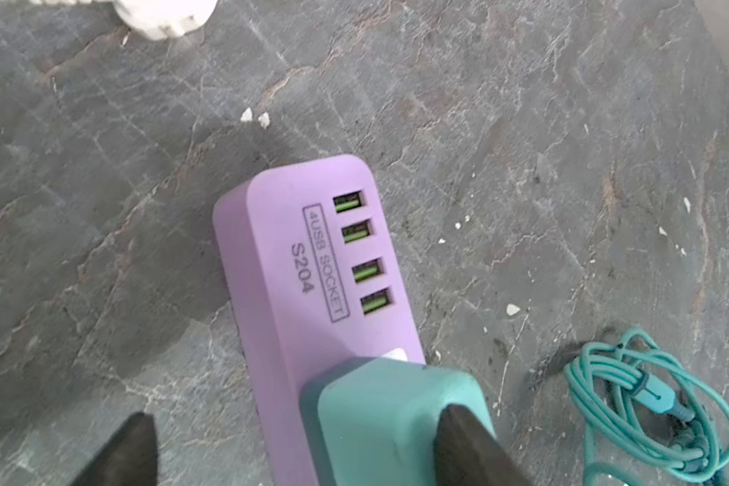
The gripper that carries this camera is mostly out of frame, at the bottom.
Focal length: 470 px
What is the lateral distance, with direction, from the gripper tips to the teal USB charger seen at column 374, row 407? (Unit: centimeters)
1.8 cm to the right.
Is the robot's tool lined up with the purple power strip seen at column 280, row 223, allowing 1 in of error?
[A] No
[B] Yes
B
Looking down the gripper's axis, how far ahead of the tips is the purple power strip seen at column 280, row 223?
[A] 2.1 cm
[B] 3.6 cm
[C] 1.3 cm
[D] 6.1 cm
D
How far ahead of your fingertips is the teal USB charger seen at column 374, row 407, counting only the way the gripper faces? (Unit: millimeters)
12 mm.
